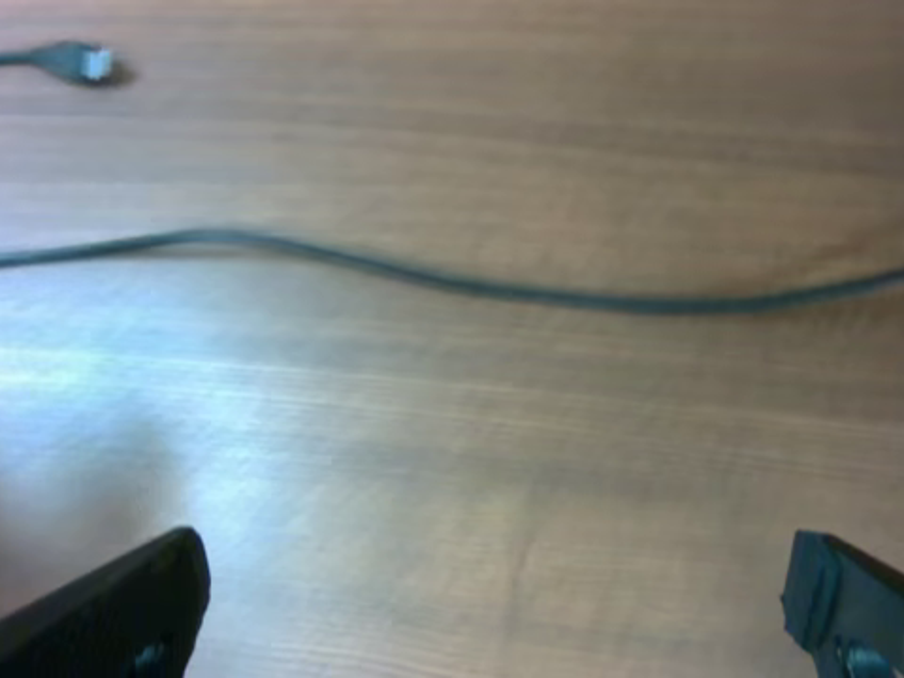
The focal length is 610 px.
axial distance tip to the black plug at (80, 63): 29.4 cm
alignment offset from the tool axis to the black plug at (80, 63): left 23.8 cm, then up 7.1 cm
